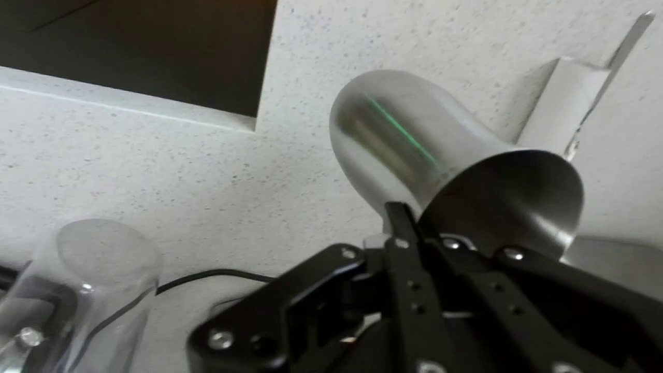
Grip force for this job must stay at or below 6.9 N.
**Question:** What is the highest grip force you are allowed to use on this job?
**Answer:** The highest grip force allowed is 6.9 N.

**Question:** For the spot at (629, 46) and the silver vessel at (394, 125), which is farther from the camera?
**Answer:** the spot at (629, 46)

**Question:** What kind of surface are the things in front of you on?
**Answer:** They are on a pale, speckled countertop-like surface.

**Question:** How far would I have to move to get from the spot at (453, 261) to the spot at (241, 162) in a straight line?
**Answer:** 11.8 inches

**Question:** What's the 3D distance the spot at (629, 46) to the silver vessel at (394, 125)?
**Answer:** 12.7 inches

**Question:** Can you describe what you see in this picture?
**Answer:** A black gripper is at a silver metal vessel lying over a pale speckled surface, with a clear container at the lower left and a black cable nearby.

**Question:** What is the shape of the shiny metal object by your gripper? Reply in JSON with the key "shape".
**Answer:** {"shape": "cylindrical with a rounded end"}

